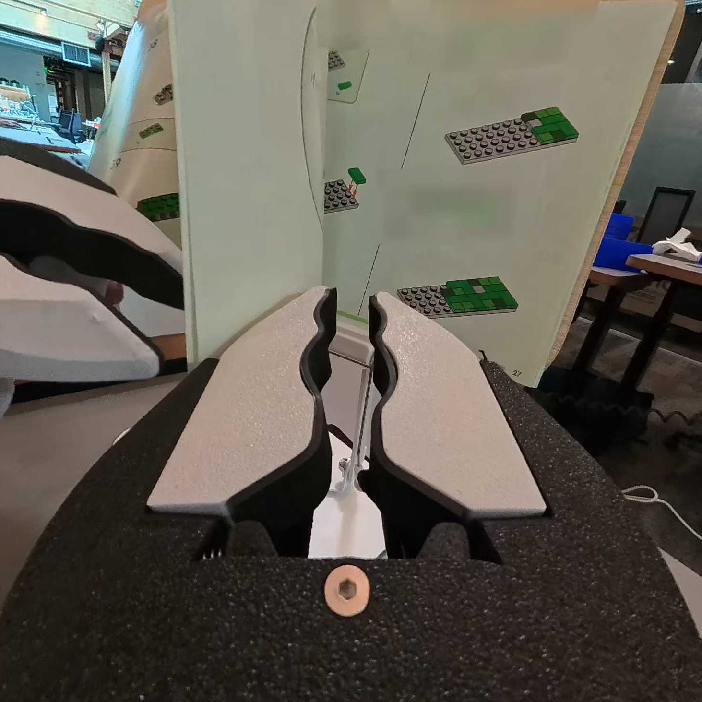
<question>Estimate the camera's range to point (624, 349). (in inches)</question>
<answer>111 in</answer>
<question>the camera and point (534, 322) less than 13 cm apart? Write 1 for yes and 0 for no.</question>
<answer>0</answer>
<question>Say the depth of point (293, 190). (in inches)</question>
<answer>4 in</answer>
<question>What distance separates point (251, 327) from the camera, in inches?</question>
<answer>4 in</answer>
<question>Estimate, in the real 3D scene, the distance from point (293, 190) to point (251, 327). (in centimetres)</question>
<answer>4 cm</answer>
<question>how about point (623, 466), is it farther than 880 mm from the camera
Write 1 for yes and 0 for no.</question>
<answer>1</answer>
